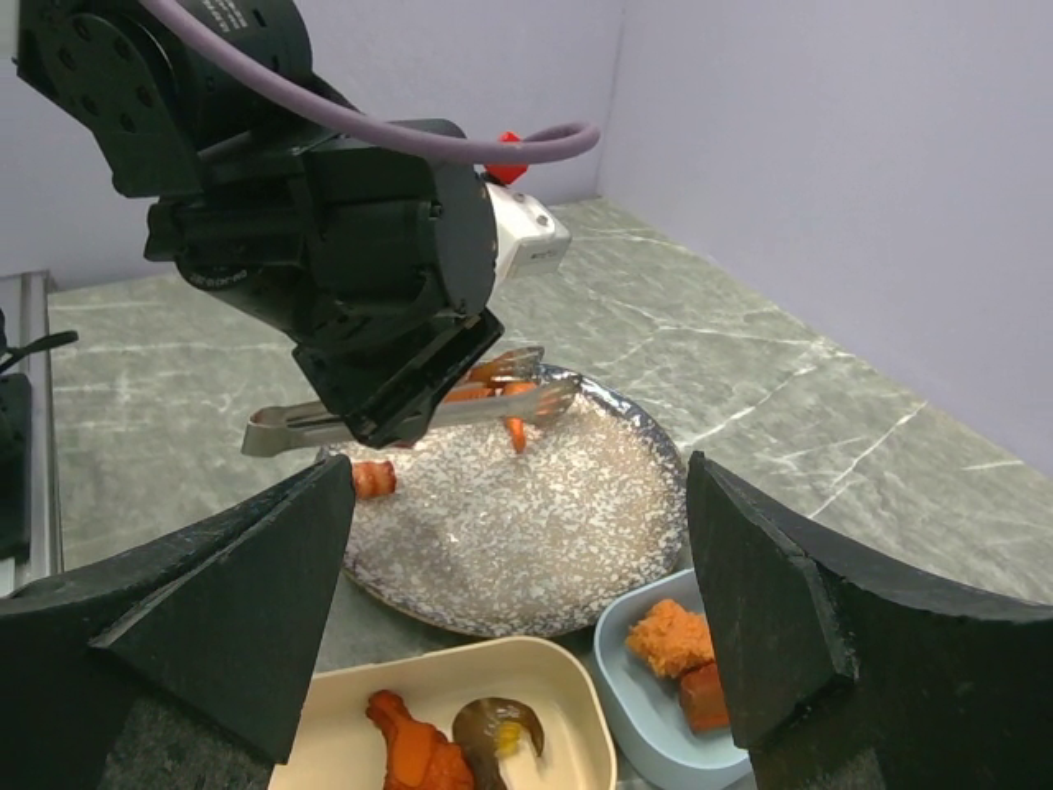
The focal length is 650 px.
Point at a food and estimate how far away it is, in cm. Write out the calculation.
Location: (487, 724)
Edge pixels: (465, 756), (540, 722)
Size in the image = sqrt((540 - 465)^2 + (756 - 722)^2) = 82 px
Real size: about 4.3 cm
Distance = focal length * real size / size in the image = 650 * 4.3 / 82 = 34.1 cm
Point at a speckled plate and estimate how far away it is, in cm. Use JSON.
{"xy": [496, 542], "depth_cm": 43.9}
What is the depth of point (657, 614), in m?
0.373
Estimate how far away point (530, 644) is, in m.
0.346
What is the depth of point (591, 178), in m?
0.970
